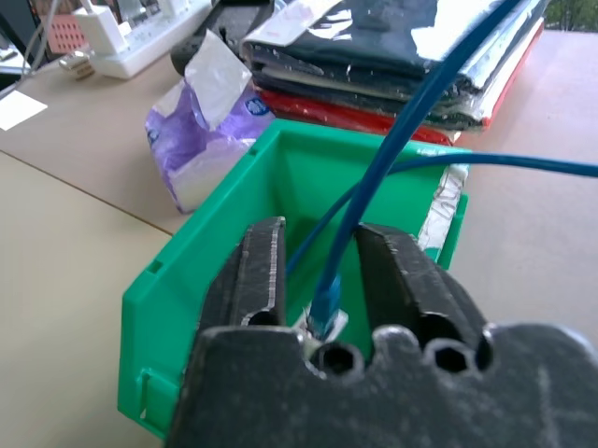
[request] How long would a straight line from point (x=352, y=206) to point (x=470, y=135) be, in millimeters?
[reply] 261 mm.
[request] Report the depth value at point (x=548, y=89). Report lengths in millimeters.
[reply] 357 mm.
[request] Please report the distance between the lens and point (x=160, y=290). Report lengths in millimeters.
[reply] 165 mm.
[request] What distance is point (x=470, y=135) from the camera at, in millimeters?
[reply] 318 mm.
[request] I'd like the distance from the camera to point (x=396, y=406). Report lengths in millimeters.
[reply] 49 mm.
